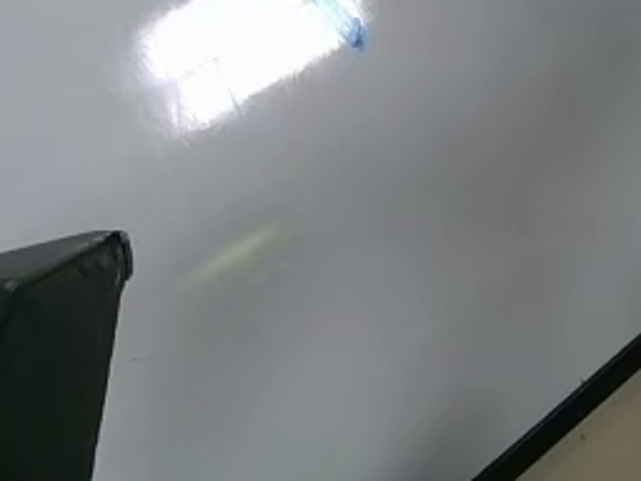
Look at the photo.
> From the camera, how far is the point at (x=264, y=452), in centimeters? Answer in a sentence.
The z-distance from the camera to the point at (x=264, y=452) is 14.8cm.
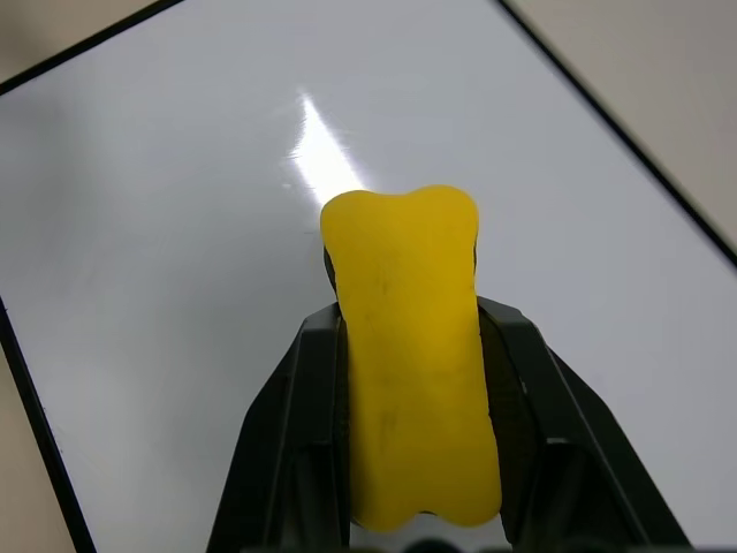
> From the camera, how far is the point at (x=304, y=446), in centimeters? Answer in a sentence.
The z-distance from the camera to the point at (x=304, y=446) is 6.1cm.
